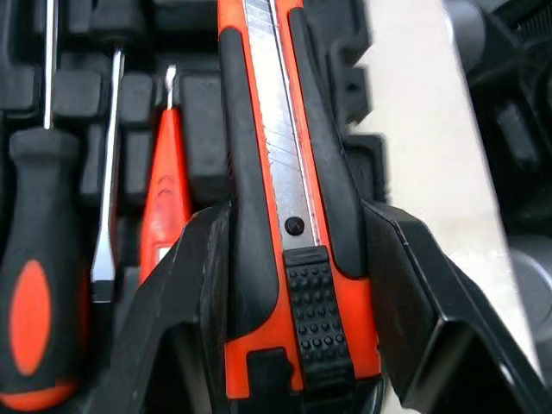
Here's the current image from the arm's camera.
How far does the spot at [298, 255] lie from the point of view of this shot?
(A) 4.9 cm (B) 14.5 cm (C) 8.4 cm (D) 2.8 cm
C
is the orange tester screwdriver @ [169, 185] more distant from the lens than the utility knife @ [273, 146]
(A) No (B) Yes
B
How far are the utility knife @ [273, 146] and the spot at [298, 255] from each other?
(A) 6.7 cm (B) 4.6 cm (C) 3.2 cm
C
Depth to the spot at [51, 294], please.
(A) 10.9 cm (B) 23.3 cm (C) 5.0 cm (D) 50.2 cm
A
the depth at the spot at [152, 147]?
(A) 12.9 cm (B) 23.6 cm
A
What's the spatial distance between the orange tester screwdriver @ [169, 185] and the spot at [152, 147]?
1.7 cm.
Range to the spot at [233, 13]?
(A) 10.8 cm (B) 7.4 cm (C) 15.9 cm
A
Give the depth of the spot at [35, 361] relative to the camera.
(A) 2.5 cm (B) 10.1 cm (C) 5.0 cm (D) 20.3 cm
B
